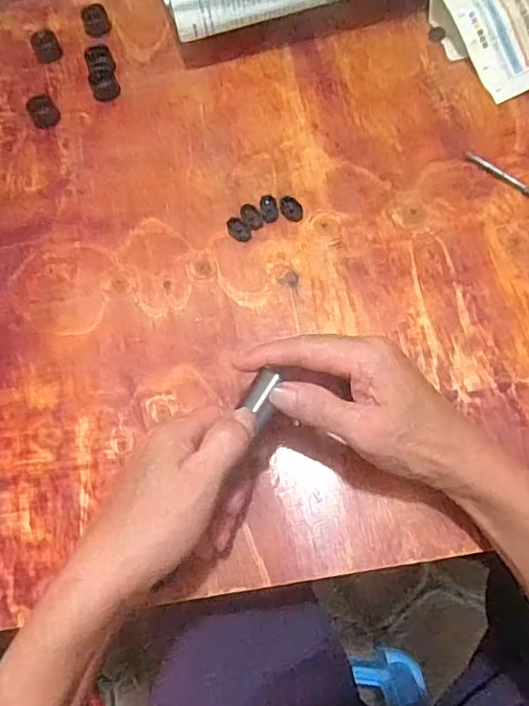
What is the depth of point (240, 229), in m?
0.439
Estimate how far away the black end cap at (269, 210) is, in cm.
44.7
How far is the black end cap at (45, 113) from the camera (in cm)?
49.5
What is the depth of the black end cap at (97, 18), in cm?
52.7
